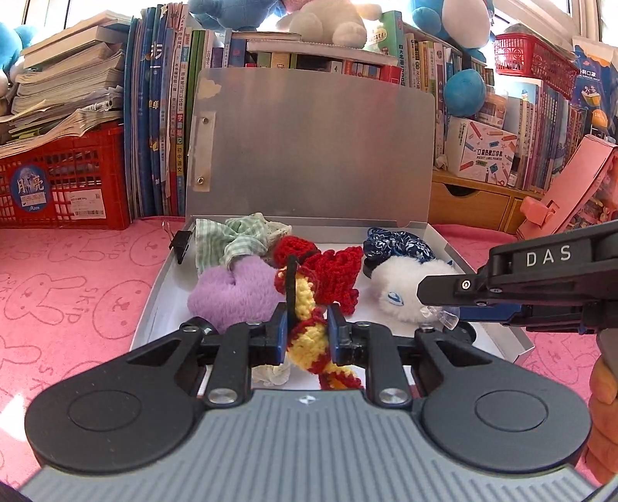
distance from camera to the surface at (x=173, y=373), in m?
0.065
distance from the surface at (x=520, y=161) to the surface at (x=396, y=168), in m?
0.279
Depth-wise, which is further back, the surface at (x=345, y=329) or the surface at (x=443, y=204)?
surface at (x=443, y=204)
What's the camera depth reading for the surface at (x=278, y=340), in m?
0.099
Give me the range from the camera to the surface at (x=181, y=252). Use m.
0.255
